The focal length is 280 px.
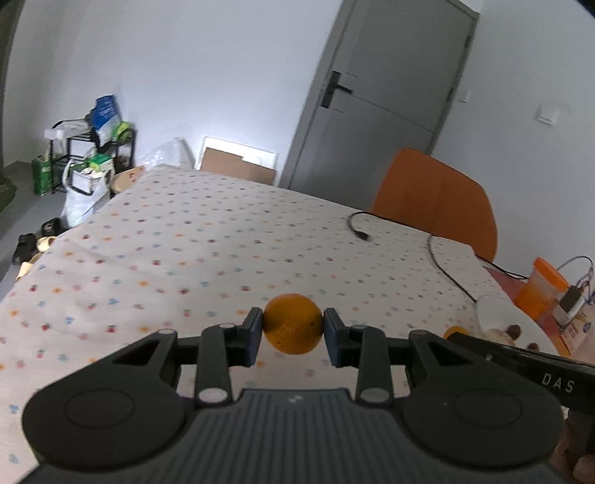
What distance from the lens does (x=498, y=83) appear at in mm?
989

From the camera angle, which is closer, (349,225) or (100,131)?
(349,225)

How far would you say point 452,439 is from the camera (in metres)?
0.04

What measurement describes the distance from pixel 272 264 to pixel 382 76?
1.59m

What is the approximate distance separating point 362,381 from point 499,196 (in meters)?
1.35

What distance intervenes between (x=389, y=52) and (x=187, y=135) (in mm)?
1334

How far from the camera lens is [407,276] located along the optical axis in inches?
14.51

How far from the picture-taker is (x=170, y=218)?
12.20 inches

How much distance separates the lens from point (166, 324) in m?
0.19

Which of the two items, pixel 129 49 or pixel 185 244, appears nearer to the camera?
pixel 185 244

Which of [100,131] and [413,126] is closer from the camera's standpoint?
[100,131]

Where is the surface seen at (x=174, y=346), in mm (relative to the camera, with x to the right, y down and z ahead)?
(-42, 34, 86)

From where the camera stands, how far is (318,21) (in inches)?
46.83

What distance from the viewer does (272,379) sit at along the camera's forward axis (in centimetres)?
18.1

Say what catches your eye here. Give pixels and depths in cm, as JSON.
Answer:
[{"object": "tabletop", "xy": [223, 231], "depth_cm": 32.3}]

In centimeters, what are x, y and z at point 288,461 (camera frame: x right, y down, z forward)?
(-0.1, 3.8, 4.0)

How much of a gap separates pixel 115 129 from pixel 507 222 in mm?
2125

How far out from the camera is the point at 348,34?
1.22 metres
